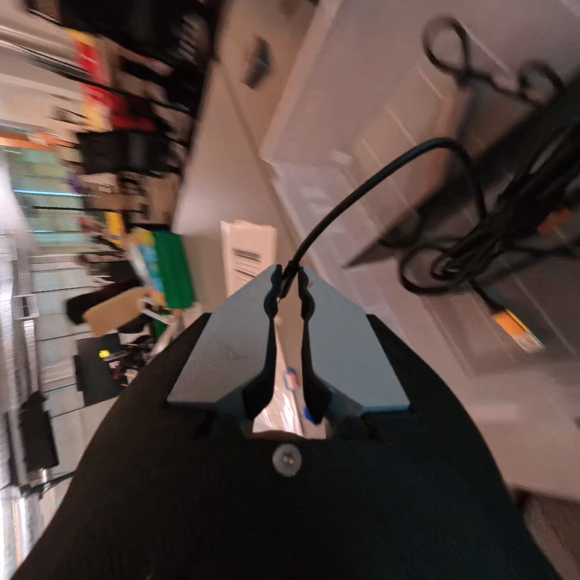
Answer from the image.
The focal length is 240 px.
**Question:** At what distance from the camera does point <358, 81> appear?
**Answer:** 21.4 centimetres.

**Question:** How much is the distance from point <531, 63> to point <305, 353>?
**Answer:** 25.3 centimetres.

**Question:** What is the distance between point <405, 326> and point <358, 81>, measured point to point?
**Answer:** 23.4 centimetres.

